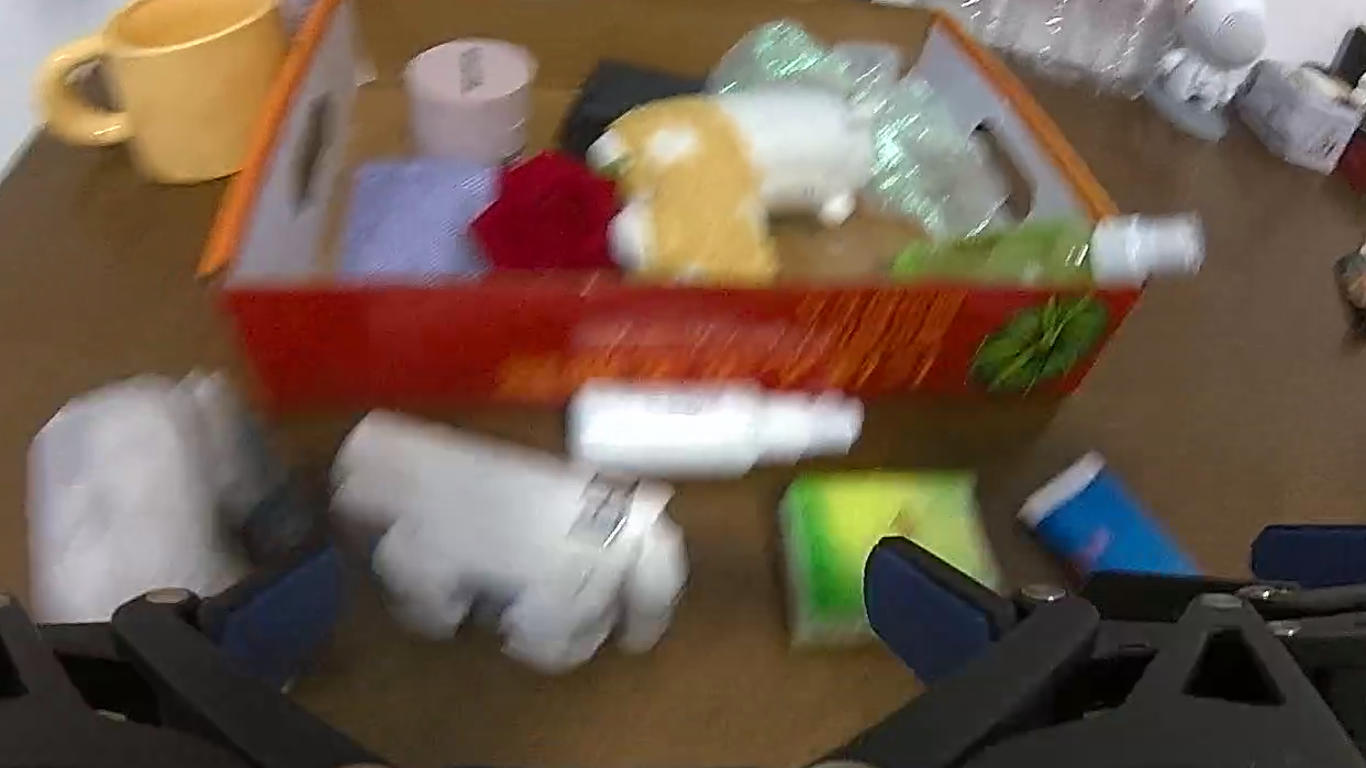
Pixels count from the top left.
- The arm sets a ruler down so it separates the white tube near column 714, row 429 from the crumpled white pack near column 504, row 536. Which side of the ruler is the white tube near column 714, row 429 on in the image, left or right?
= right
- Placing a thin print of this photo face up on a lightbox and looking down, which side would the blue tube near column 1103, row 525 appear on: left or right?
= right
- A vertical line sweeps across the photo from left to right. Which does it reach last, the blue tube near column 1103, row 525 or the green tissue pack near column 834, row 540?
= the blue tube
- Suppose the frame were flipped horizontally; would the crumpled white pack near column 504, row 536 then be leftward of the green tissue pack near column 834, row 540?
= no
